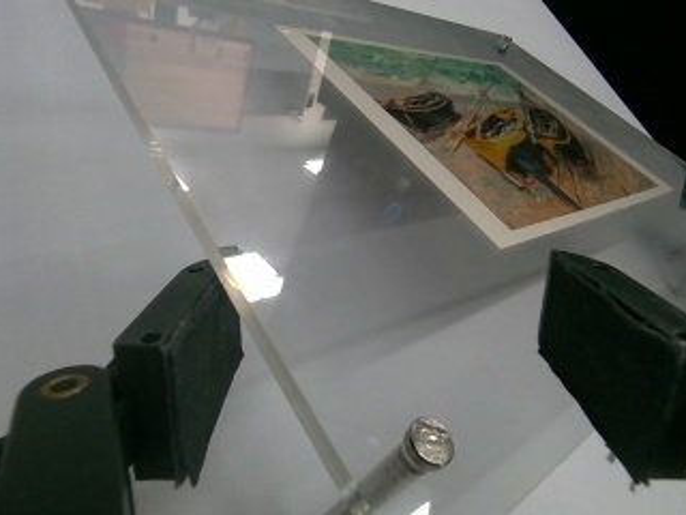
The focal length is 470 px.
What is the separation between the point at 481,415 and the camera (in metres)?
0.170

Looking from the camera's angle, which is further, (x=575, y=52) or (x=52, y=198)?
(x=575, y=52)

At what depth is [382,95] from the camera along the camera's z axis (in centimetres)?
17.7

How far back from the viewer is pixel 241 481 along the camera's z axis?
0.389ft

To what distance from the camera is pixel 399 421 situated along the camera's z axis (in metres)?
0.148

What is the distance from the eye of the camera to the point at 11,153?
0.433ft

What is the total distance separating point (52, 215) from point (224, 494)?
88mm

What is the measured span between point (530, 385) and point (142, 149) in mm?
173

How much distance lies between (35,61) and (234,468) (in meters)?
0.143

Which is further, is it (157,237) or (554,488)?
(554,488)

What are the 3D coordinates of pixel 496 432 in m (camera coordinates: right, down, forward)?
(0.056, 0.064, 0.169)

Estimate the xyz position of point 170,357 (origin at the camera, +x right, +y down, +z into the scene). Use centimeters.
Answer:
(-2.3, 1.4, 6.3)

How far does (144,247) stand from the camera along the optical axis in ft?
0.452

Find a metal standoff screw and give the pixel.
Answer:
(429,443)

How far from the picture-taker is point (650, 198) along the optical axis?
8.93 inches

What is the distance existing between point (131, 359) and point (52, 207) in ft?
0.294

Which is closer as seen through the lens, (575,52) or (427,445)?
(427,445)

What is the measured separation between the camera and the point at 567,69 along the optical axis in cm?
45.0
